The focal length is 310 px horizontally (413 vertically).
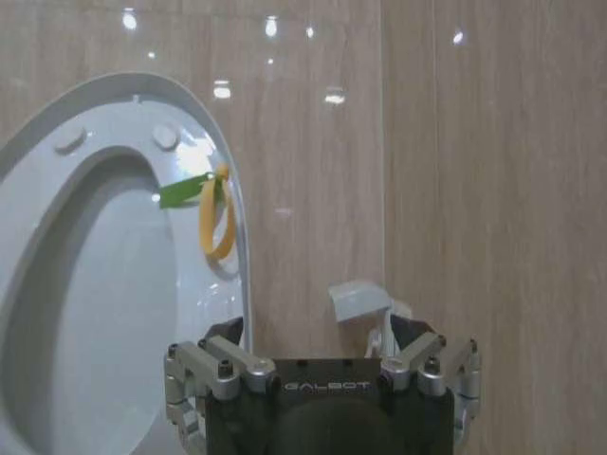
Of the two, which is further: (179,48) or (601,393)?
(179,48)

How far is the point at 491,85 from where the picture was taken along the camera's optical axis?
37.5 centimetres

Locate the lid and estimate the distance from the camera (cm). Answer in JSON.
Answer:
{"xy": [95, 123], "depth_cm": 42.4}

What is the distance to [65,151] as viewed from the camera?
40.8cm

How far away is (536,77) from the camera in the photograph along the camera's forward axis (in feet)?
1.006

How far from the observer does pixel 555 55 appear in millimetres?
287

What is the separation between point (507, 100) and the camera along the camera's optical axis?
34.7cm

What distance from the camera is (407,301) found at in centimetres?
60.4

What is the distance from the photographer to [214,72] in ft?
2.283

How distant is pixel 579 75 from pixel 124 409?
57.0 centimetres

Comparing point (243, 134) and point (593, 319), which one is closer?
point (593, 319)

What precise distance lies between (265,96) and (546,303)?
59.2cm

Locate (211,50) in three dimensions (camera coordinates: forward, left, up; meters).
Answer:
(0.702, 0.217, 0.317)

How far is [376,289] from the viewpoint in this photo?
548mm

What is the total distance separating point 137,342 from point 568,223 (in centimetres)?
49.9

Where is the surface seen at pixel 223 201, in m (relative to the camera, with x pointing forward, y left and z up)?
(0.376, 0.101, 0.029)

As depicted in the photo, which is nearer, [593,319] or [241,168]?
[593,319]

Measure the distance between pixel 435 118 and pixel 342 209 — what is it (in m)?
0.235
